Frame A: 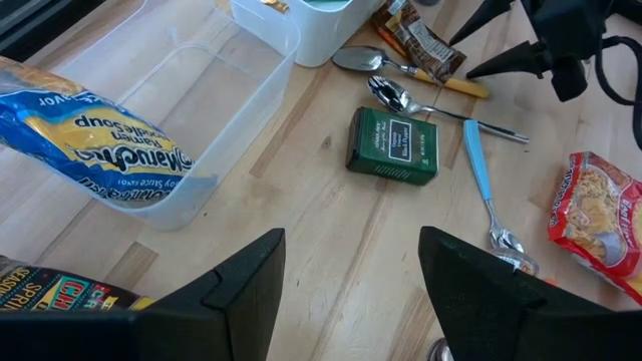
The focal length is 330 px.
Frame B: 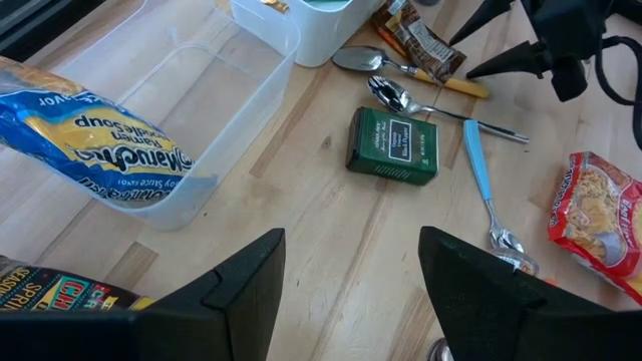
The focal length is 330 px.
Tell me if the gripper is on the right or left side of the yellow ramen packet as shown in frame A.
Right.
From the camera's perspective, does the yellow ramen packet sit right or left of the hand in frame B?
Left.
